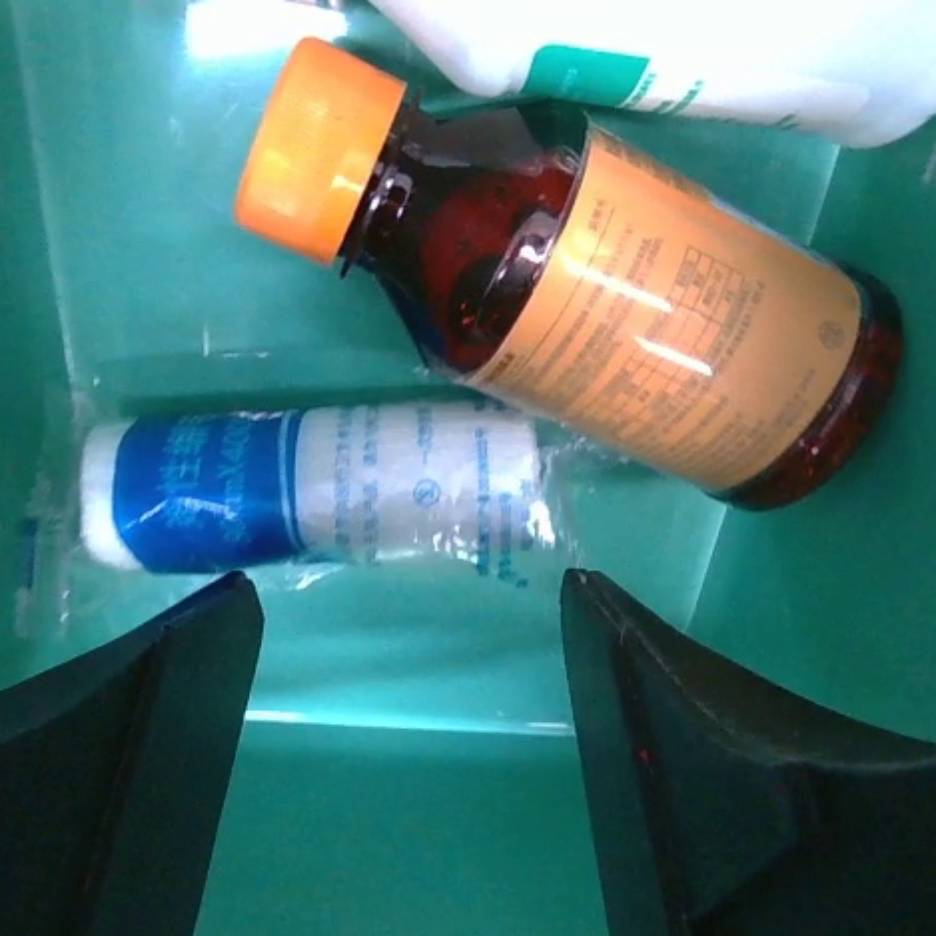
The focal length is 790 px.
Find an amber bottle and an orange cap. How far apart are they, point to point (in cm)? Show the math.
Amber bottle: pixel (579, 284), depth ≈ 10.5 cm
Orange cap: pixel (334, 104), depth ≈ 10.2 cm
Offset across the image ≈ 4.0 cm
Depth offset = 10.5 − 10.2 = 0.3 cm
Total distance = √(offset across the image² + depth offset²) = √(4.0² + 0.3²) = 4.0 cm
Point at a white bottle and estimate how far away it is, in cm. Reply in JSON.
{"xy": [859, 70], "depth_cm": 9.7}
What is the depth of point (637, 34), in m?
0.094
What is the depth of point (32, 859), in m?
0.067
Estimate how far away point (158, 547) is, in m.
0.142
